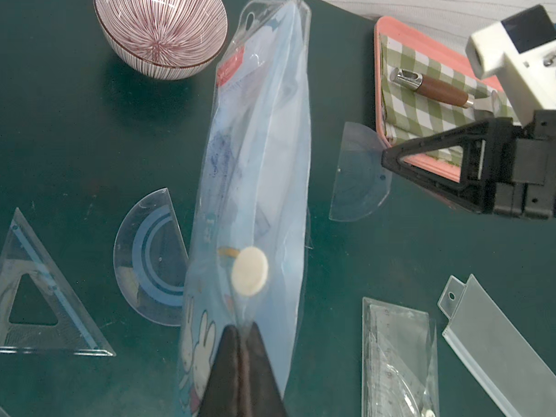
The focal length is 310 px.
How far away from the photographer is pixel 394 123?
39.8 cm

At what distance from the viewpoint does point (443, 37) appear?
0.53 meters

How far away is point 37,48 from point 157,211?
0.17 meters

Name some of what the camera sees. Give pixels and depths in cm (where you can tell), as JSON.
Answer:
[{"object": "white round snap", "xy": [249, 270]}, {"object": "striped bowl", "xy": [158, 25], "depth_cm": 27.3}, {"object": "frosted sleeve", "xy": [516, 369], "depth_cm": 40.3}, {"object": "blue ruler-set pouch", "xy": [259, 154]}, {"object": "clear protractor", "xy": [357, 178]}]

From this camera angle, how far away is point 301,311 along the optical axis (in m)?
0.29

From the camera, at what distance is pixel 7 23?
0.22 meters

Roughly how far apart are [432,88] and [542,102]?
0.780ft

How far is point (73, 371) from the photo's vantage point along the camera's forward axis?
0.667ft

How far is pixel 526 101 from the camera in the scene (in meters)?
0.23

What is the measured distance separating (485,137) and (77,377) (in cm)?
31.5

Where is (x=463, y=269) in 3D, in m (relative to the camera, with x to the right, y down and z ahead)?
(0.213, 0.064, 0.406)

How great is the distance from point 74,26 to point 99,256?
20.2cm

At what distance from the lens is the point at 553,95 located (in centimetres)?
21.8

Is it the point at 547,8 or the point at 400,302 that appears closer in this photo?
the point at 400,302

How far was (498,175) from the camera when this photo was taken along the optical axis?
0.22m

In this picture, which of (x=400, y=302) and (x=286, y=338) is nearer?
(x=286, y=338)

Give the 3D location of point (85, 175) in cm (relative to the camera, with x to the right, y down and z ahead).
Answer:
(-15.7, -2.5, 23.0)

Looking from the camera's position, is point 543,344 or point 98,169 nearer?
point 98,169
